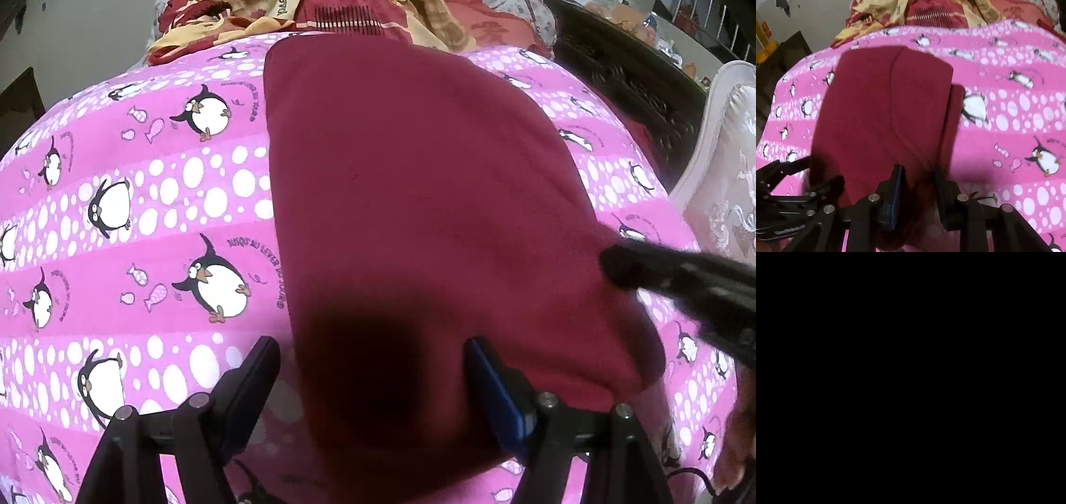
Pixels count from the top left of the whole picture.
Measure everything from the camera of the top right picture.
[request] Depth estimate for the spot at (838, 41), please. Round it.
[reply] 42 cm
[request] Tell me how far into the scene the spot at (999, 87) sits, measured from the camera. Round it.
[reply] 19 cm
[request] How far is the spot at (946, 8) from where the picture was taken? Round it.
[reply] 48 cm
